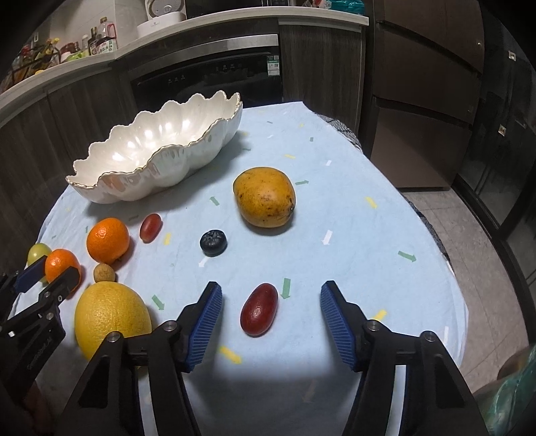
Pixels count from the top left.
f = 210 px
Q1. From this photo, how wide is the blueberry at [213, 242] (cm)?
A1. 2

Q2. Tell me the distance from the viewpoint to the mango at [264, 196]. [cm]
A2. 15

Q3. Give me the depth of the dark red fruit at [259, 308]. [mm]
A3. 111

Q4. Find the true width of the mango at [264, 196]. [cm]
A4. 5

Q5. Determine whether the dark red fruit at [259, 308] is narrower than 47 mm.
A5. Yes

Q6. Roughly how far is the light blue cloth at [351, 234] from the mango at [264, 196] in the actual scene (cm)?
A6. 7

